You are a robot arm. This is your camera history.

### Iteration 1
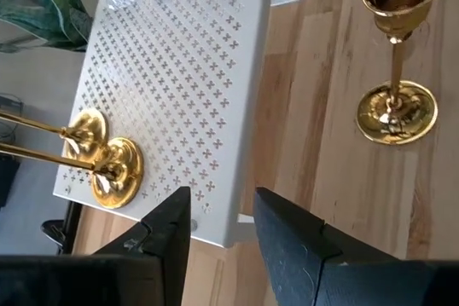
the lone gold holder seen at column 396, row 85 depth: 22 cm

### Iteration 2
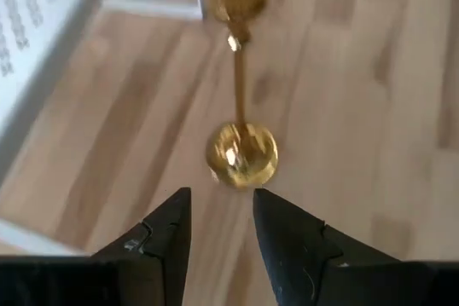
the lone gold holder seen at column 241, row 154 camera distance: 26 cm
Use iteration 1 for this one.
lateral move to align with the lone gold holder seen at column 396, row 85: right: 15 cm
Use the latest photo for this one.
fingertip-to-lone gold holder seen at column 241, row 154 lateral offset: right: 3 cm
